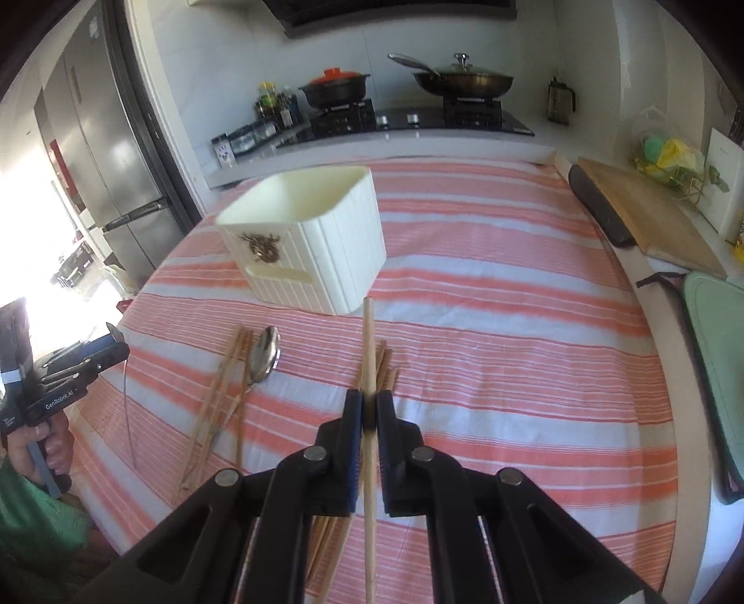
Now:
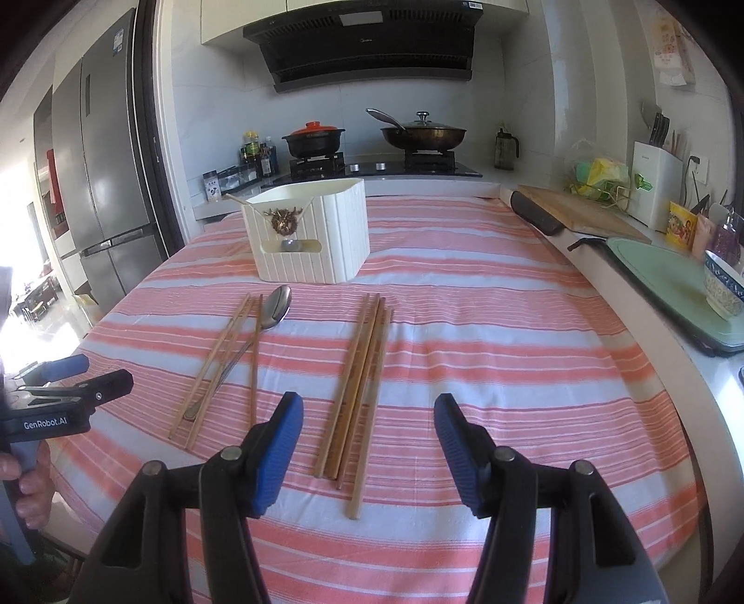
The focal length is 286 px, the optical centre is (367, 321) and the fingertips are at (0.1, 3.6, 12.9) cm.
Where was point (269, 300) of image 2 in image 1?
[256, 346]
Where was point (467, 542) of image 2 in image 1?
out of view
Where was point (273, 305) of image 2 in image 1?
[259, 356]
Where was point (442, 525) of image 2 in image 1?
out of view
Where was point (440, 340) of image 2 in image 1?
[445, 435]
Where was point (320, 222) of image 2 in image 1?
[304, 252]
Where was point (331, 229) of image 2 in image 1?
[320, 260]
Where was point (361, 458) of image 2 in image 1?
[330, 568]
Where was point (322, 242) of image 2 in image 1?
[311, 274]
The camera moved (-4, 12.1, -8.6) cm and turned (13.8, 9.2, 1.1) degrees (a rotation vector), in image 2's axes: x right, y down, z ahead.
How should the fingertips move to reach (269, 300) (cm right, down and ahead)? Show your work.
In image 1: (256, 346)
Lens distortion: small
With the camera's turn undone = (256, 346) rotated by (-13.8, -9.2, -1.1) degrees = (192, 427)
Shift in y = 427 - 300 = 127 px
Pixels from centre = 427 - 321 = 106 px
Depth = (focal length · move down - pixels from centre · move ahead) / shift = (286 · 12.1 - 106 · (-8.6)) / 127 = (3460.6 - (-911.6)) / 127 = 4372.2 / 127 = 34.4 cm
Right of the camera ≈ -12.3 cm
Down from the camera ≈ -2.5 cm
Offset = (right, down, depth) - fingertips = (-12.3, -2.5, 34.4) - (0.1, 3.6, 12.9) = (-12.4, -6.1, 21.5) cm
If I closed now, would that point be between the fingertips? no
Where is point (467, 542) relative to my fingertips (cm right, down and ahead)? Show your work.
In image 1: out of view, so can't triangulate
Depth ≈ 12.6 cm
Right of the camera ≈ 6.1 cm
Down from the camera ≈ 13.4 cm
Offset = (right, down, depth) - fingertips = (6.1, 13.4, 12.6) - (0.1, 3.6, 12.9) = (6.0, 9.8, -0.3) cm
If I closed now, would that point be between the fingertips? no
